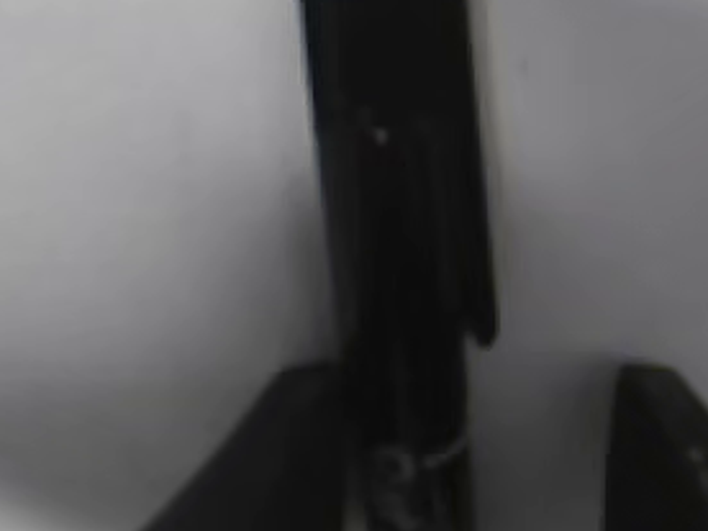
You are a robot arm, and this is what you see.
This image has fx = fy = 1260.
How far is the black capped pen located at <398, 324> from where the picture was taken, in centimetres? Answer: 10.8 centimetres
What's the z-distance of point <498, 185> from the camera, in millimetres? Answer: 112 millimetres
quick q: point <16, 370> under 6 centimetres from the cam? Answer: no
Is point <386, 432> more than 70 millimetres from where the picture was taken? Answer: yes
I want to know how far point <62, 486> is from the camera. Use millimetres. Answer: 126 millimetres
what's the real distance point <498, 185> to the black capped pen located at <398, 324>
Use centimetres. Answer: 1.5 centimetres
